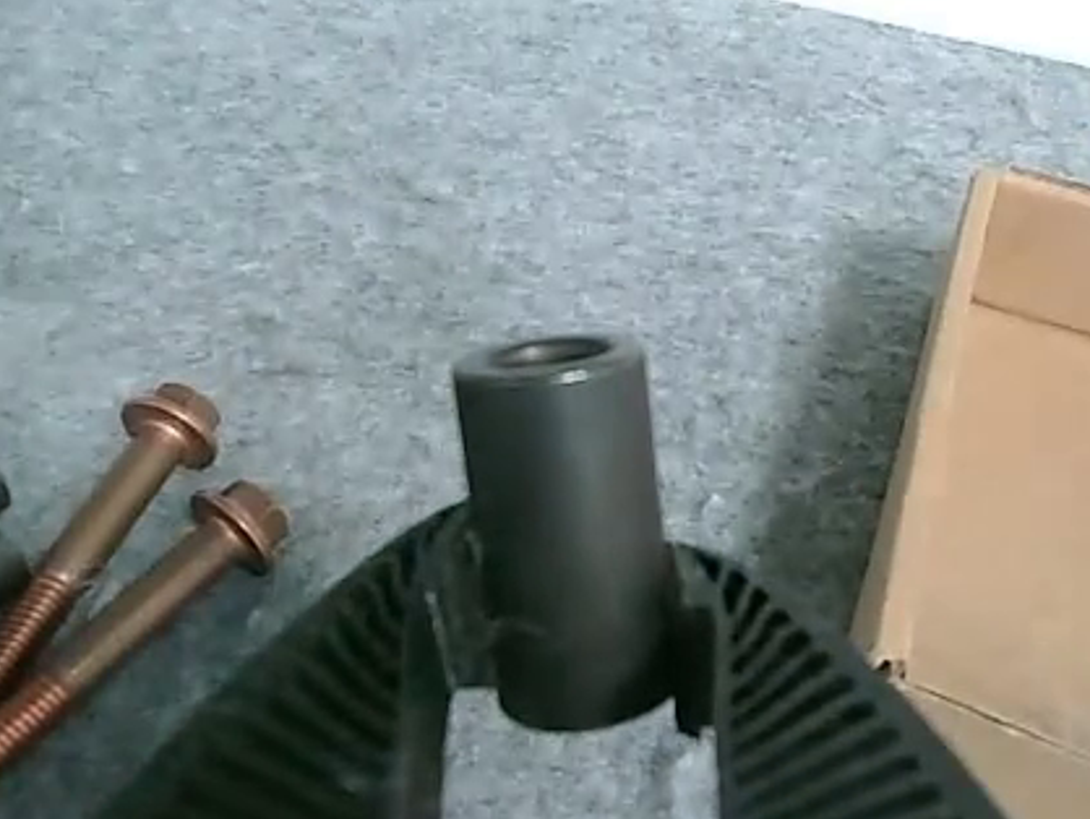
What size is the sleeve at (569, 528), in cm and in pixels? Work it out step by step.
True size ≈ 3.7 cm
Endpoints: (545, 336), (595, 730)
Size in pixels = √((595 − 545)² + (730 − 336)²) = 397 px
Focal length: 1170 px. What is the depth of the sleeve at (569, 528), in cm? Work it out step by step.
Distance from the camera = focal length × true size ÷ size in pixels = 1170 × 3.7 ÷ 397 = 10.9 cm
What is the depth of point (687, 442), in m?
0.269
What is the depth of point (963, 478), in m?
0.271
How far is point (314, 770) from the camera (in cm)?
8.5
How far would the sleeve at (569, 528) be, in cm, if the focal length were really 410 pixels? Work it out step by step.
Distance from the camera = focal length × true size ÷ size in pixels = 410 × 3.7 ÷ 397 = 3.8 cm
